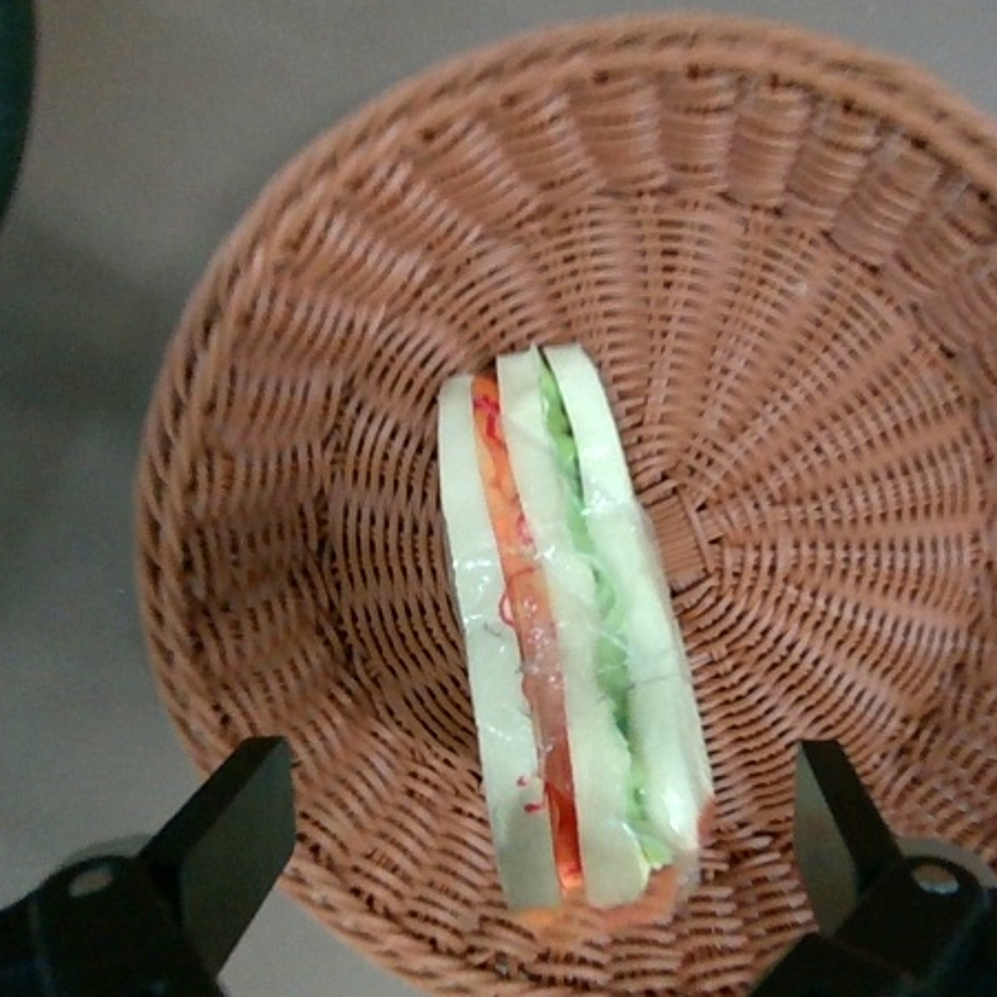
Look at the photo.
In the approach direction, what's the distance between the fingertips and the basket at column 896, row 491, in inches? Only counting the approach direction, the basket at column 896, row 491 is forward of the fingertip plane by 5 in.
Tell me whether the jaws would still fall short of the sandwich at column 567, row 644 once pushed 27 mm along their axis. yes
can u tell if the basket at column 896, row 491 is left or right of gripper The lateral correction needed for the basket at column 896, row 491 is to the right.
